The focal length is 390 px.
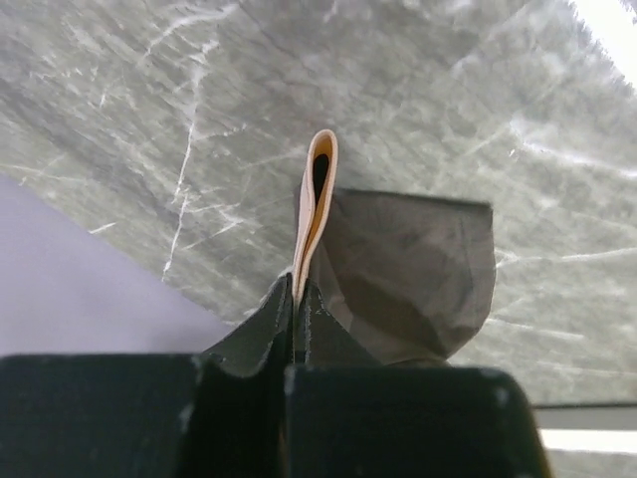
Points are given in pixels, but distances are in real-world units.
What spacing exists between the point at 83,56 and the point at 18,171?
215 millimetres

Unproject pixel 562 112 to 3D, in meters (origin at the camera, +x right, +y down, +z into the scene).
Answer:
(0.100, -0.053, 0.158)

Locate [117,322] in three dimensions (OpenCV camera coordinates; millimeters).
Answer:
(-216, 87, 419)

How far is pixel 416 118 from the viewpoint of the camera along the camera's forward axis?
0.184 m

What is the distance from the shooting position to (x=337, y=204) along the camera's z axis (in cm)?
24.4

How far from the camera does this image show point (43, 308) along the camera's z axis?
388mm

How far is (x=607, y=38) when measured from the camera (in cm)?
13.5

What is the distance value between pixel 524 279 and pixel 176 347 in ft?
1.205

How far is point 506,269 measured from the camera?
23.4 cm

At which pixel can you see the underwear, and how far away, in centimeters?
(409, 270), 25.6 centimeters

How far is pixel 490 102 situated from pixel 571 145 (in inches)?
1.59

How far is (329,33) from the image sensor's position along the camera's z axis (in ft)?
0.555

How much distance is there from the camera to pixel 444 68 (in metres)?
0.162

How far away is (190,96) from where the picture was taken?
0.226 metres

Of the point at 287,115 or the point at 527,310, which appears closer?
the point at 287,115

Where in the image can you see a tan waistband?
(318,194)

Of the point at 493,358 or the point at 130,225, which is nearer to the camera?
the point at 493,358

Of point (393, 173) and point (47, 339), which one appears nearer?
point (393, 173)

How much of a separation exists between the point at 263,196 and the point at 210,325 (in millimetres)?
255
